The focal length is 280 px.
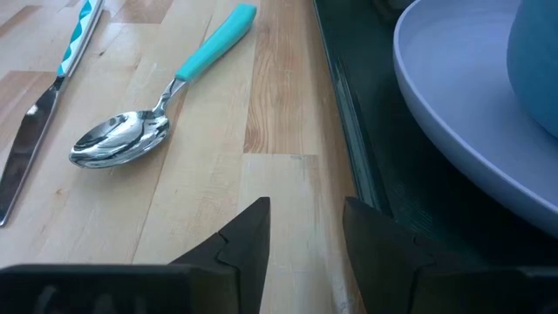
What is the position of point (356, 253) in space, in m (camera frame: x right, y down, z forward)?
(0.025, 0.030, 0.091)

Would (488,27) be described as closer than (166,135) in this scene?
No

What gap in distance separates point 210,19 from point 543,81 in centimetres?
25.0

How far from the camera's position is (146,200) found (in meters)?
0.145

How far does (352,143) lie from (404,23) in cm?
10.6

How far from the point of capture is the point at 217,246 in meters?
0.067

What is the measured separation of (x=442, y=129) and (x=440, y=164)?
0.035 metres

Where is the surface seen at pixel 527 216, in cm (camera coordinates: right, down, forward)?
(9.6, 2.2, 10.9)

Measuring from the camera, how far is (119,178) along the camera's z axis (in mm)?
153

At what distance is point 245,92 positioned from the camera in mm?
200

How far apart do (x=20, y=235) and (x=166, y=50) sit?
162 mm

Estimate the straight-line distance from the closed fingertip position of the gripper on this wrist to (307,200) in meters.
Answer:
0.039

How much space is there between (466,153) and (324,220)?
7.0 centimetres

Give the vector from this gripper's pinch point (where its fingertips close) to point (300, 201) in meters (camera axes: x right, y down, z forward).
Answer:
(0.000, 0.003, 0.038)

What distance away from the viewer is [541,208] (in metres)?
0.103

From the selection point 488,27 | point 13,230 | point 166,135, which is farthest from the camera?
point 488,27

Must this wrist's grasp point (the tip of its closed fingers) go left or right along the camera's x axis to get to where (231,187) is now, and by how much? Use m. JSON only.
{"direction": "left", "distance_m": 0.036}

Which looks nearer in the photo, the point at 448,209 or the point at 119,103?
the point at 448,209

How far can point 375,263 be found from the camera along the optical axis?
7.8cm

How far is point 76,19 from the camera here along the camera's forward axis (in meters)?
0.256

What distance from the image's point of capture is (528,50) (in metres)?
0.141

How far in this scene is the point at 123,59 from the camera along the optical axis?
0.724 feet

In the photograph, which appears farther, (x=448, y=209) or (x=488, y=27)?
(x=488, y=27)

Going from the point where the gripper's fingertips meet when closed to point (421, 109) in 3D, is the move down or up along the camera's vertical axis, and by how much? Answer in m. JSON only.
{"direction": "up", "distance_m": 0.044}

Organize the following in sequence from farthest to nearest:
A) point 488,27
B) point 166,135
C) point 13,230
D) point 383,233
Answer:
point 488,27
point 166,135
point 13,230
point 383,233

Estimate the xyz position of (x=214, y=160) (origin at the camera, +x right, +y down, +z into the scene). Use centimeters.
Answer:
(-3.7, 0.0, 16.3)

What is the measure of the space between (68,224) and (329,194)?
130mm
